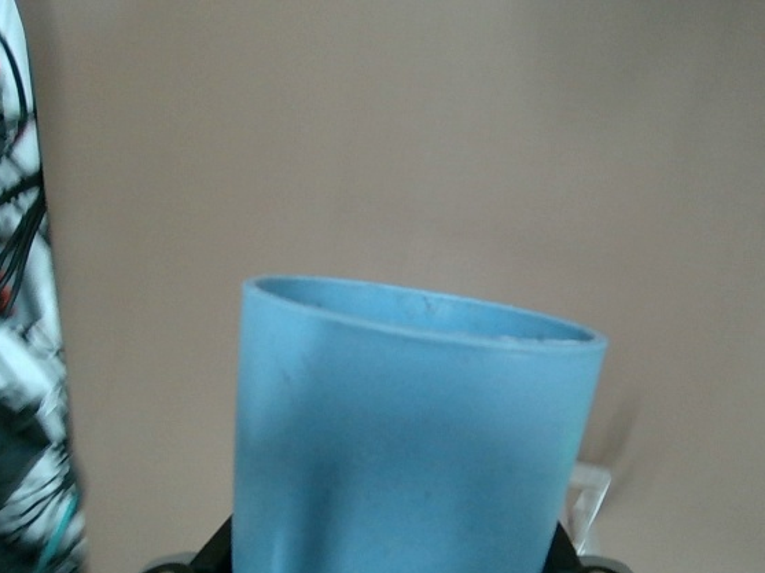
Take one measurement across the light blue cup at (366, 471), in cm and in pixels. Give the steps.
Physical size ≈ 6.3 cm
Opposite edges: (236, 466), (568, 480)
Size in the image = sqrt((568 - 236)^2 + (480 - 466)^2) = 332 px
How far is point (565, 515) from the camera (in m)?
0.59
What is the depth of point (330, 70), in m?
0.45
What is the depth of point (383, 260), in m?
0.51
